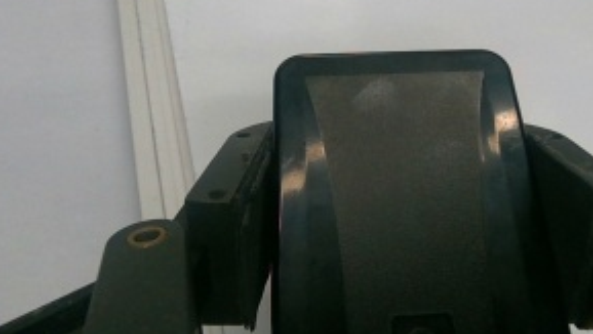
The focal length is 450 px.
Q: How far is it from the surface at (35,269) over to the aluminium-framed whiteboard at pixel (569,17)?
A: I'd say 22.2 centimetres.
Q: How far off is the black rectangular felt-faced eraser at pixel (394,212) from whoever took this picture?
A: Estimated at 7.5 centimetres.
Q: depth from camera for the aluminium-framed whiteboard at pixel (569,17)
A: 17.8 centimetres, roughly.
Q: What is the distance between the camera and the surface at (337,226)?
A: I'd estimate 7.6 centimetres.
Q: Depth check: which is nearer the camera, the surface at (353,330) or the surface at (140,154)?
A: It looks like the surface at (353,330) is nearer.
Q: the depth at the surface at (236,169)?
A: Maybe 8.0 centimetres.
